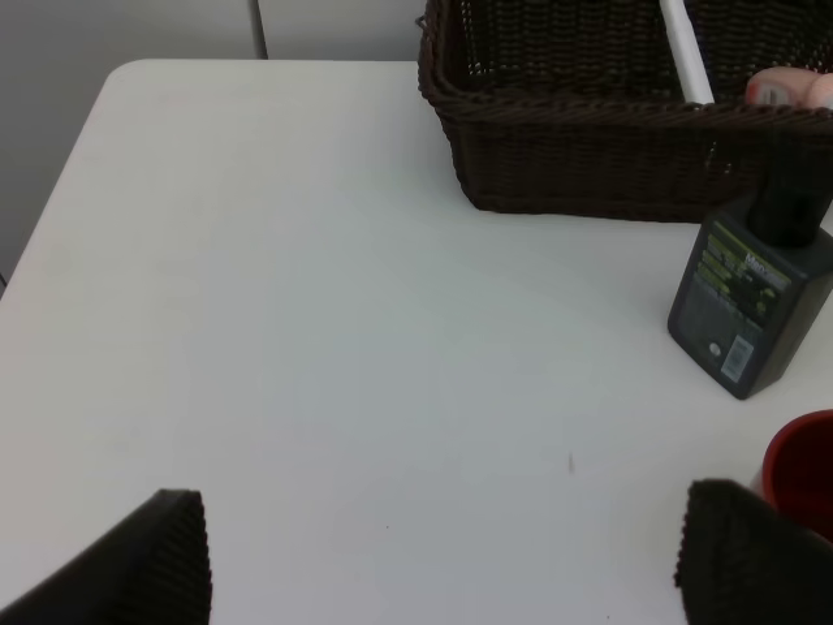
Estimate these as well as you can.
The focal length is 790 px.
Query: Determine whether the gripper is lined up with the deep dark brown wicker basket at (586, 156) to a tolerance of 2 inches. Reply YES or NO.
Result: NO
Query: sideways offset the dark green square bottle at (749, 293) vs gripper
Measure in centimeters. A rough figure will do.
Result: Right: 16 centimeters
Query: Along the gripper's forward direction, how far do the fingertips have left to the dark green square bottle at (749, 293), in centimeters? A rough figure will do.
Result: 28 centimeters
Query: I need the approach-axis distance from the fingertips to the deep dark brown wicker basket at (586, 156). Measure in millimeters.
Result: 396 millimeters
